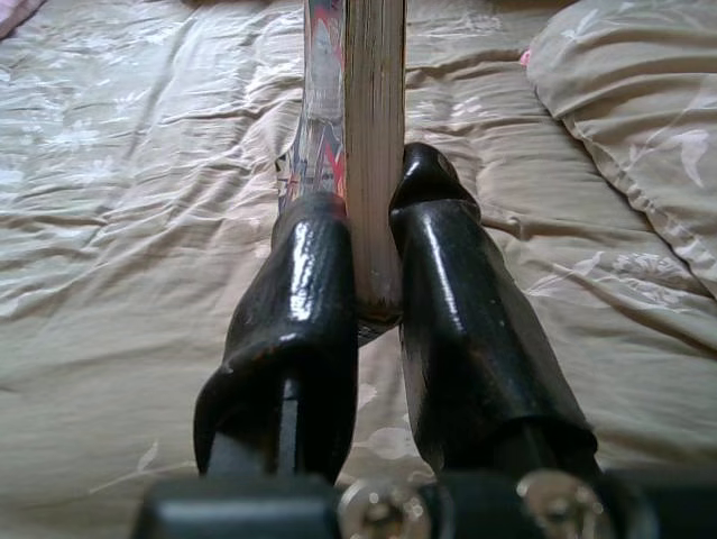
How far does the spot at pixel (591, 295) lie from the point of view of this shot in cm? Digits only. 37.4
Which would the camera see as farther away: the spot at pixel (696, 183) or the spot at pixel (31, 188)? spot at pixel (31, 188)
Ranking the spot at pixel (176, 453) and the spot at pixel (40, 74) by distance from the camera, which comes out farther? spot at pixel (40, 74)
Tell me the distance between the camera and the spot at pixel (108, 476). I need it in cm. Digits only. 31.0
